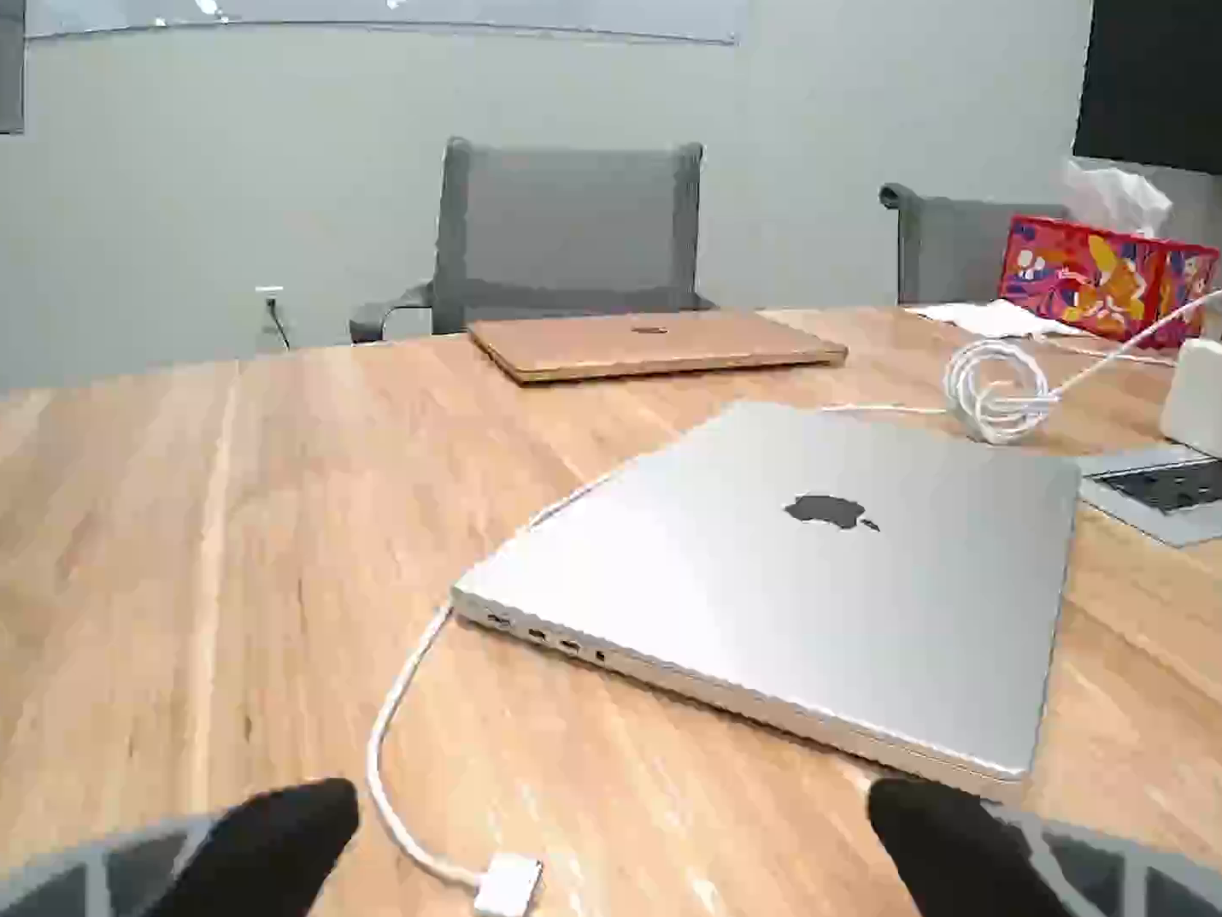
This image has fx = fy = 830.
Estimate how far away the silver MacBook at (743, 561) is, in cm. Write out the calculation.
Physical span ≈ 21.8 cm
Endpoints: (551, 517), (1054, 633)
Span in pixels = √((1054 − 551)² + (633 − 517)²) = 516 px
Distance = focal length × physical span ÷ span in pixels = 830 × 21.8 ÷ 516 = 35.1 cm
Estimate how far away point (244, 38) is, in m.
1.893
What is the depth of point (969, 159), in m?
2.024
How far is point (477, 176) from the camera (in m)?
1.397
